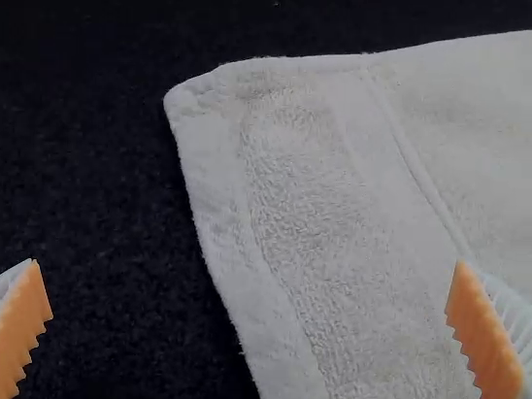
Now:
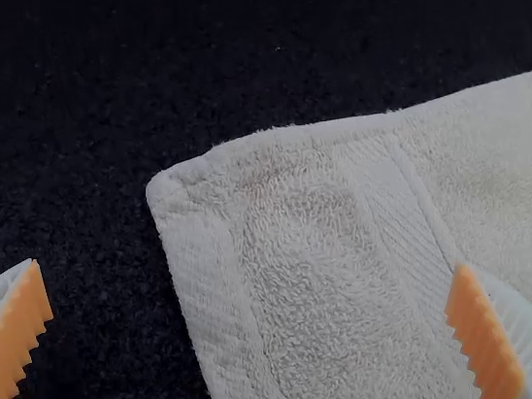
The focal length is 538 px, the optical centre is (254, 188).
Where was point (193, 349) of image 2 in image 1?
[193, 219]
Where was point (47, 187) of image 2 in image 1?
[84, 97]
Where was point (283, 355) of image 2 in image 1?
[267, 228]
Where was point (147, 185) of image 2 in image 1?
[165, 95]
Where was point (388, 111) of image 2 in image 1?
[364, 53]
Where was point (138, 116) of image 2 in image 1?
[160, 48]
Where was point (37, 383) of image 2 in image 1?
[62, 245]
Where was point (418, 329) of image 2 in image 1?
[383, 219]
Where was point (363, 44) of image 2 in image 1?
[346, 4]
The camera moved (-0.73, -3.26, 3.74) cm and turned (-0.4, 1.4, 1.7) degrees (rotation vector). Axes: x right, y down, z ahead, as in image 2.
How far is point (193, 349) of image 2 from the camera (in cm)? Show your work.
Match in image 1: (193, 219)
Lens distortion: too large to triangulate
Depth by eye ~ 13.4 cm
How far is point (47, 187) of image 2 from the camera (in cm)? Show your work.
Match in image 1: (84, 97)
Lens distortion: too large to triangulate
Depth by eye ~ 14.8 cm
